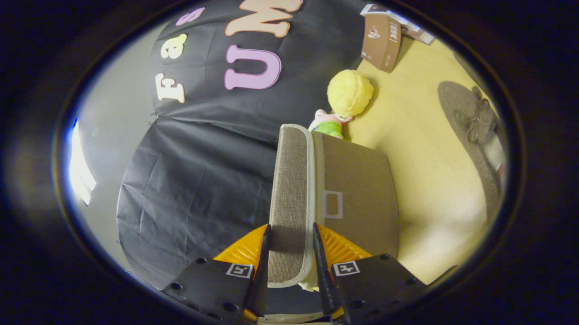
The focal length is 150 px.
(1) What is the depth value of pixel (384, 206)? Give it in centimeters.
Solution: Around 19.4 centimeters.
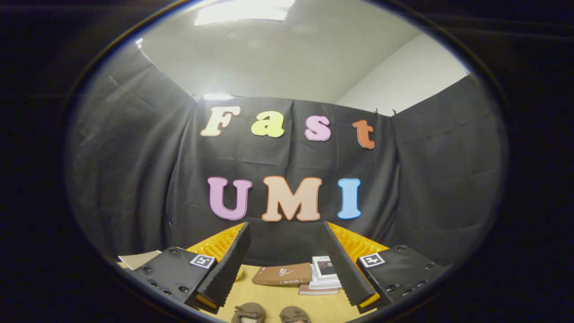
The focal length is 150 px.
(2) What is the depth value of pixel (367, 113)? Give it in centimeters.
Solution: Around 112.4 centimeters.
